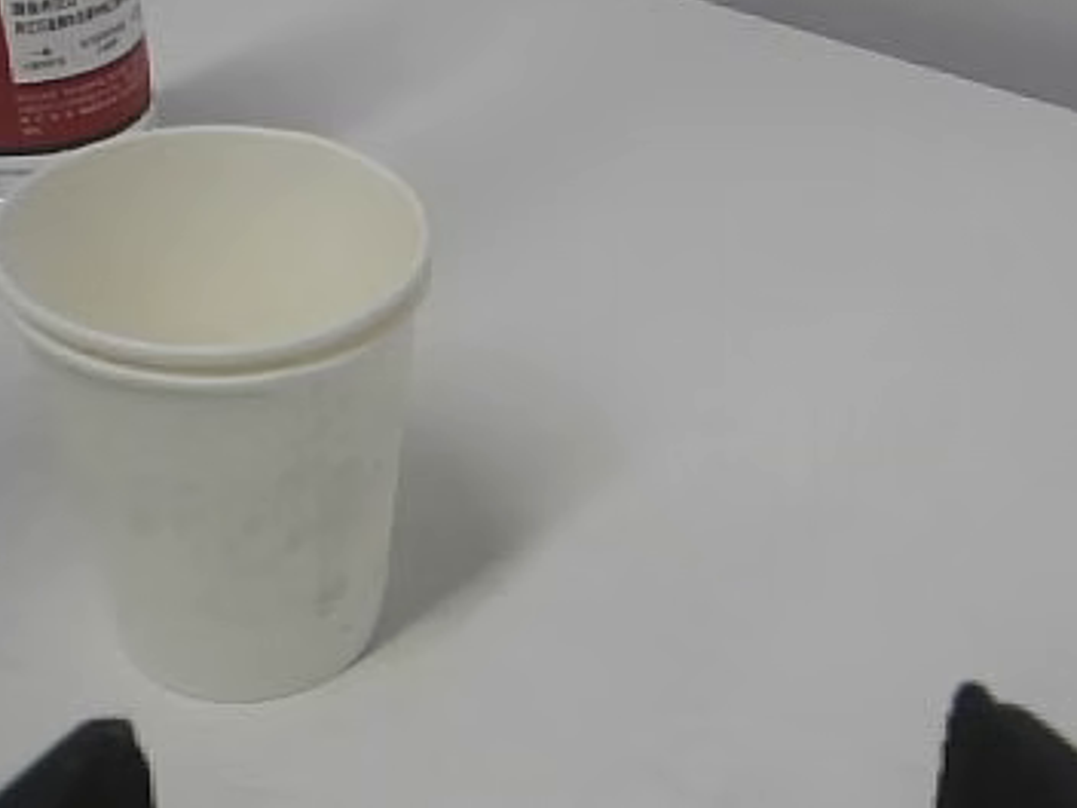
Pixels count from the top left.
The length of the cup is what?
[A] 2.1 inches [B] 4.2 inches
[B]
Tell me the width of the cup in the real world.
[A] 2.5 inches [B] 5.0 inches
[A]
